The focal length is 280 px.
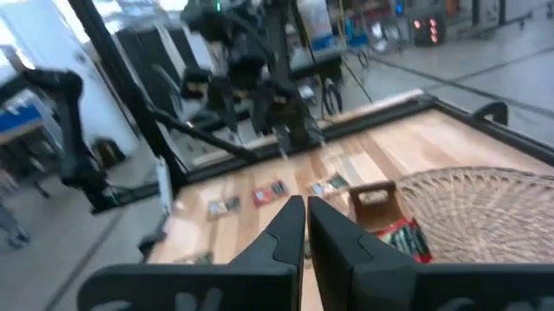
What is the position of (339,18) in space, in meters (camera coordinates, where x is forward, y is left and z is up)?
(4.849, -1.077, 2.403)

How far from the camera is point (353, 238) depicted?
0.070 metres

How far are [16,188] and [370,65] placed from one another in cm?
548.4

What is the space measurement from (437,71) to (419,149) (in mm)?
3371

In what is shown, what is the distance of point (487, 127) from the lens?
55.8 centimetres

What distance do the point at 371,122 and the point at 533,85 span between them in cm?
257.1

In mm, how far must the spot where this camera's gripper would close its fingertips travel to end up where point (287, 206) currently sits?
16

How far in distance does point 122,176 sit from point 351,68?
12.104ft

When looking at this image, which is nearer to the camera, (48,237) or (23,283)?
(23,283)

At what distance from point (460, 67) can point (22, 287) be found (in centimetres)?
467.4

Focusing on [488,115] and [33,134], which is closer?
[488,115]

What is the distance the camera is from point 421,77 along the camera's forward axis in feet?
10.901

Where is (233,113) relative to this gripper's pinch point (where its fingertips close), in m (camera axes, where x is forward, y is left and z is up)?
(0.317, 0.077, 0.084)

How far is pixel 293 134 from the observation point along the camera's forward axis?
2.464 ft

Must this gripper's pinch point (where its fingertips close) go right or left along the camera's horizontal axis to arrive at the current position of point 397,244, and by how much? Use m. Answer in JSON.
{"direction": "right", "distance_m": 0.129}

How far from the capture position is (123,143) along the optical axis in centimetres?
411.8

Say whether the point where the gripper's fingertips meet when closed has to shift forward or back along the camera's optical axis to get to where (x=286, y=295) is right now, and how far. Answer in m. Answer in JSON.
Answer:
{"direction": "back", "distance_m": 0.072}

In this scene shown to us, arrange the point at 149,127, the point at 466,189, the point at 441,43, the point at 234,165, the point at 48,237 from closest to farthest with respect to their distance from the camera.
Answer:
1. the point at 466,189
2. the point at 149,127
3. the point at 234,165
4. the point at 48,237
5. the point at 441,43

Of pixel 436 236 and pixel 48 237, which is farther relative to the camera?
pixel 48 237

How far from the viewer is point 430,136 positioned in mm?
622

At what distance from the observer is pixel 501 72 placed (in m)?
2.801

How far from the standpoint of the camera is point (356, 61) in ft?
15.511

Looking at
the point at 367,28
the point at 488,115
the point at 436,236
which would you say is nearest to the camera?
the point at 436,236

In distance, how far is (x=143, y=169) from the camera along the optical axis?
11.387 feet

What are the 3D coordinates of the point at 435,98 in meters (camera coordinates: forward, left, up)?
(0.734, -0.416, 0.153)

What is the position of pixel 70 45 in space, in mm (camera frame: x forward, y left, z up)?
(3524, 2619, 1416)

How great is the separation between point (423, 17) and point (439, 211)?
15.714 ft
